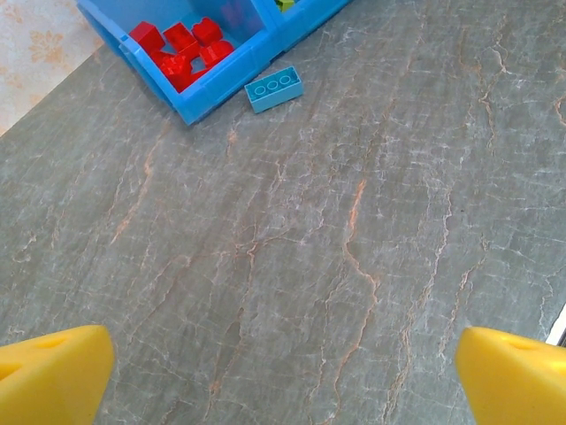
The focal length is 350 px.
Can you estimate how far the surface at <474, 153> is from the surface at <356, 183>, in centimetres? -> 11.7 centimetres.
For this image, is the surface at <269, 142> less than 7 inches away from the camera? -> No.
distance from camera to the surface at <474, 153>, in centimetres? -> 33.9 centimetres.
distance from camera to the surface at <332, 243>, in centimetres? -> 33.2 centimetres.
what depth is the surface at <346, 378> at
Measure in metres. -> 0.280 metres.
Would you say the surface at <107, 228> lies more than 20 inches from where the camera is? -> No.
